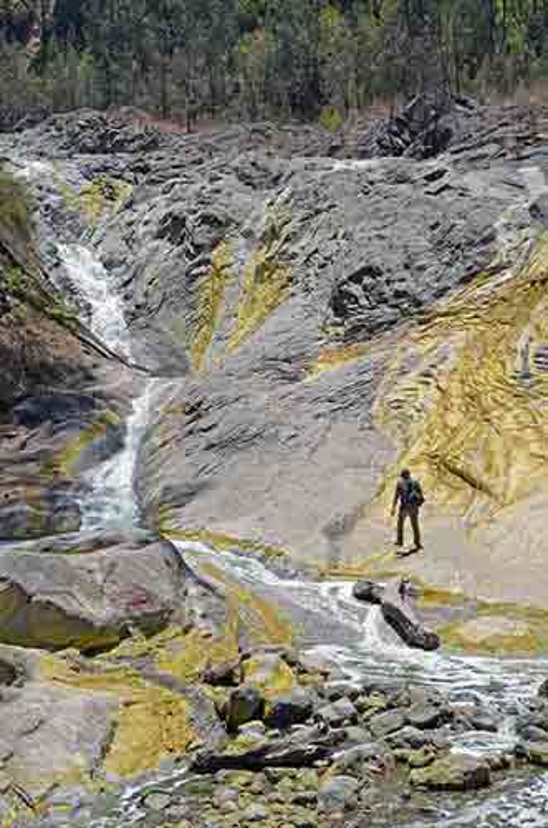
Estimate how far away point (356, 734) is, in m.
13.648
